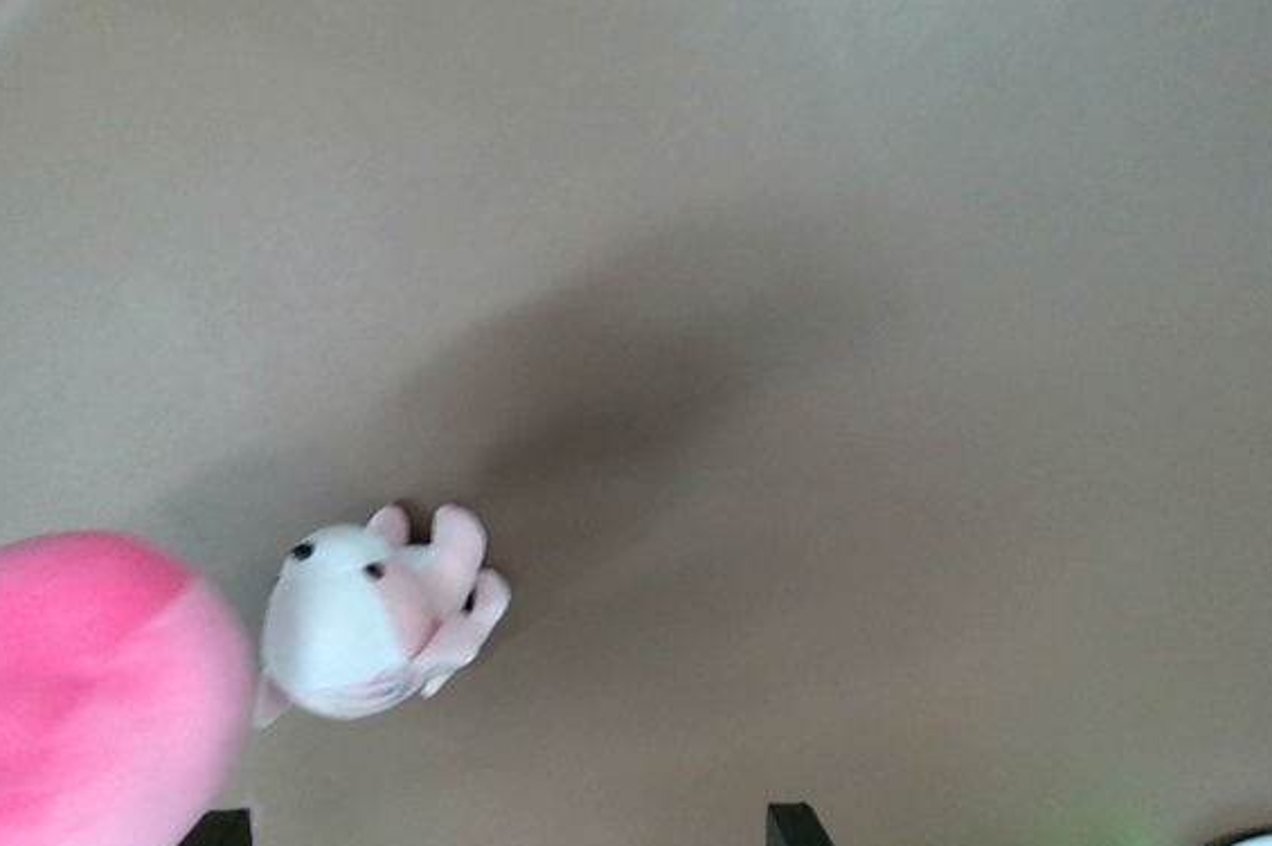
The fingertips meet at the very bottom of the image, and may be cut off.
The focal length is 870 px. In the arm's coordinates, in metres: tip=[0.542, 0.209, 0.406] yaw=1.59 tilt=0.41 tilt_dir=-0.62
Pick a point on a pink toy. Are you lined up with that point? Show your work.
Pink toy: at (3, 725)
Where the gripper would land: (714, 321)
Offset right in the picture ≈ -0.234 m
Offset up in the picture ≈ -0.090 m
Picture right, in the arm's axes = (cos(yaw), sin(yaw)) = (cos(1.59), sin(1.59)) = (-0.019, 1.000)
Picture up, in the arm's axes = (-sin(yaw), cos(yaw)) = (-1.000, -0.019)
Move = offset right · picture right + offset up · picture up = -0.234 · (-0.019, 1.000) + (-0.090) · (-1.000, -0.019) = (0.094, -0.232) m
Goal = tip + move = (0.542, 0.209) + (0.094, -0.232) = (0.636, -0.023) m
Length of the move = √(0.094² + (-0.232)²) = 0.250 m
Lined up (within 0.02 m)? 0.250 ≥ 0.02, so no
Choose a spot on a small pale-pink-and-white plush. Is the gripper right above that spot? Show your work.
Small pale-pink-and-white plush: at (363, 613)
Where the gripper would land: (714, 321)
Offset right in the picture ≈ -0.178 m
Offset up in the picture ≈ -0.143 m
Picture right, in the arm's axes = (cos(yaw), sin(yaw)) = (cos(1.59), sin(1.59)) = (-0.019, 1.000)
Picture up, in the arm's axes = (-sin(yaw), cos(yaw)) = (-1.000, -0.019)
Move = offset right · picture right + offset up · picture up = -0.178 · (-0.019, 1.000) + (-0.143) · (-1.000, -0.019) = (0.146, -0.175) m
Goal = tip + move = (0.542, 0.209) + (0.146, -0.175) = (0.688, 0.034) m
Length of the move = √(0.146² + (-0.175)²) = 0.228 m
Lined up (within 0.02 m)? 0.228 ≥ 0.02, so no
